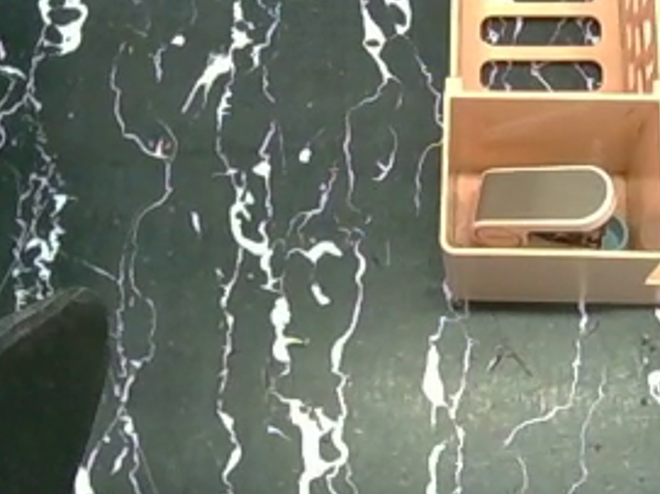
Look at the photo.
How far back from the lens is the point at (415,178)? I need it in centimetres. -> 44.9 centimetres
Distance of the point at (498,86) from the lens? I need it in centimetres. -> 45.3 centimetres
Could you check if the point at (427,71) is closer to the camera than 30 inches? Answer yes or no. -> yes
